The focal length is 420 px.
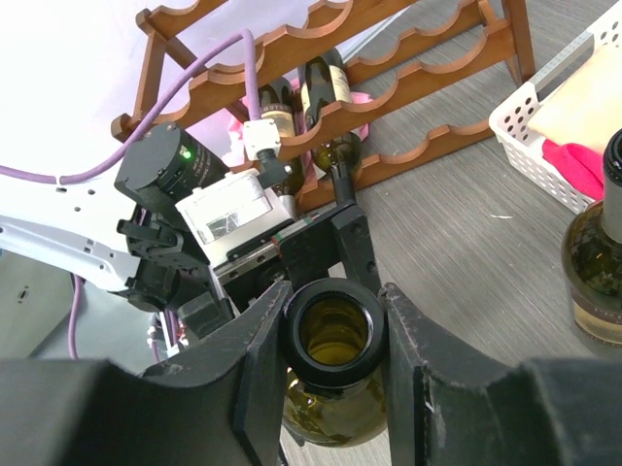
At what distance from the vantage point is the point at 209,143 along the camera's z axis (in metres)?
0.854

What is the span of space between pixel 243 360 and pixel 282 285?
2.31 inches

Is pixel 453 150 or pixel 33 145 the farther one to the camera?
pixel 33 145

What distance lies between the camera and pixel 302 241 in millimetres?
255

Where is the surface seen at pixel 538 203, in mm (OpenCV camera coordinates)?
(260, -34, 459)

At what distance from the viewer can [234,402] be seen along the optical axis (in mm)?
71

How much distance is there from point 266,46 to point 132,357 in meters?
0.558

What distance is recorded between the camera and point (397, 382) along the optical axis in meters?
0.099

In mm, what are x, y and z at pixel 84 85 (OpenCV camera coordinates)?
(-367, -239, 709)

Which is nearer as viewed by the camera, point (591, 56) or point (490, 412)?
point (490, 412)

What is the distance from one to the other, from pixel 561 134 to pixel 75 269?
56.3cm

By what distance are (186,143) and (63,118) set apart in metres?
0.568

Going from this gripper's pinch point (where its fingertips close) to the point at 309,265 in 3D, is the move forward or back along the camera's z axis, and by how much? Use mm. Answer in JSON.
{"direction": "forward", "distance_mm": 116}

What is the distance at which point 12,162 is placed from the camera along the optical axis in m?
0.377

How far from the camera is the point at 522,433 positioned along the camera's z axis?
3.8 cm

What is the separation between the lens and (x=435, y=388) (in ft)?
0.194

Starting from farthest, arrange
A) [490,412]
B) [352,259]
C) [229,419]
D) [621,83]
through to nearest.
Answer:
1. [621,83]
2. [352,259]
3. [229,419]
4. [490,412]

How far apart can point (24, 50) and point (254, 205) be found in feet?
2.055

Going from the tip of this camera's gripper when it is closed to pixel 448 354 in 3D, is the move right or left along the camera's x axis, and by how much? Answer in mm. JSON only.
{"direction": "right", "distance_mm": 19}

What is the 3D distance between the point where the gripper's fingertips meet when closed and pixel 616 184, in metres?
0.129

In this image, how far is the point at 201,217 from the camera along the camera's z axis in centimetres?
22.7

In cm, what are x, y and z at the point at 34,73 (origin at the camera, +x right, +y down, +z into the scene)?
(-42.1, -24.4, 67.2)

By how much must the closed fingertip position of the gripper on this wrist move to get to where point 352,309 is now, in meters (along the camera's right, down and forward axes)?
(0.004, 0.002, -0.030)

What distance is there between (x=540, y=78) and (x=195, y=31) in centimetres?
54.3

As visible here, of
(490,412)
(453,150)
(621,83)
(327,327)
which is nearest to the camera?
(490,412)

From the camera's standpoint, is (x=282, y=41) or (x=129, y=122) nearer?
(x=282, y=41)

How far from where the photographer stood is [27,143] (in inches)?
29.13
